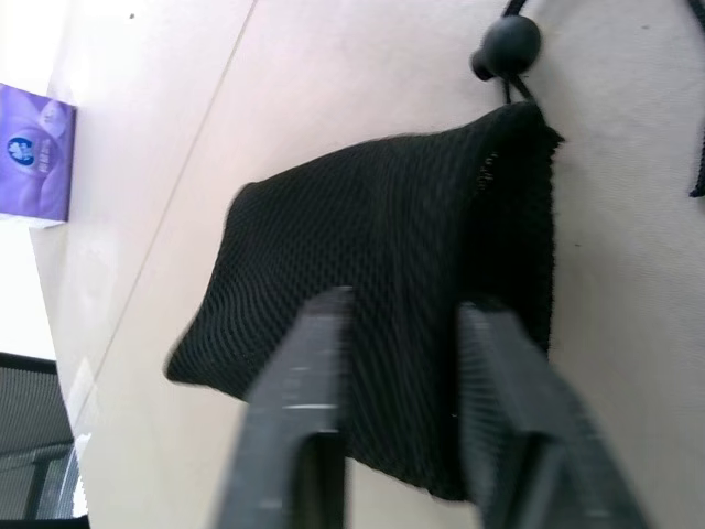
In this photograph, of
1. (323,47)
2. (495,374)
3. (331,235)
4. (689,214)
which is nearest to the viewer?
(495,374)

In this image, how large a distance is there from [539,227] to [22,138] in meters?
0.54

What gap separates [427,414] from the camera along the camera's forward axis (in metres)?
0.08

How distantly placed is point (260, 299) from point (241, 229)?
0.126 ft

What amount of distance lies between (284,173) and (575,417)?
136 mm

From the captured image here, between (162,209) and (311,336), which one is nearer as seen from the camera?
(311,336)

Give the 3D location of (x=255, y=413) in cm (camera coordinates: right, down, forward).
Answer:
(-1.4, 2.1, 6.3)

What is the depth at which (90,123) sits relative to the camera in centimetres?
46.0

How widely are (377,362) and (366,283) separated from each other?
2.2cm

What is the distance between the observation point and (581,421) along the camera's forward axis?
62mm

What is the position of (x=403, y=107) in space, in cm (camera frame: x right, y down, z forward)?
(1.8, -5.7, 15.5)

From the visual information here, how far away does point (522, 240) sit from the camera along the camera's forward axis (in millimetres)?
101

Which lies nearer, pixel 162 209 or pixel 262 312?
pixel 262 312

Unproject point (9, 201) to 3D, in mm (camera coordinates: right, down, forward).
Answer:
(-356, -69, 444)

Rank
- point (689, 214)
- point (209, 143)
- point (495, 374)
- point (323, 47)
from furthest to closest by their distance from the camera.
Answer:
point (209, 143) > point (323, 47) > point (689, 214) > point (495, 374)

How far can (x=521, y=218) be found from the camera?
0.333 ft

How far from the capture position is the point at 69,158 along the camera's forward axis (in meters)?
0.49

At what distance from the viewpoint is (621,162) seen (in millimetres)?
103

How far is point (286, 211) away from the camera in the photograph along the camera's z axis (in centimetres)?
16.1

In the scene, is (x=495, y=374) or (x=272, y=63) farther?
(x=272, y=63)

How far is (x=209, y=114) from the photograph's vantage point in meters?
0.27

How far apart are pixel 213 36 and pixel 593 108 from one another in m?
0.24

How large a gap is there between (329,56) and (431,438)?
6.43 inches
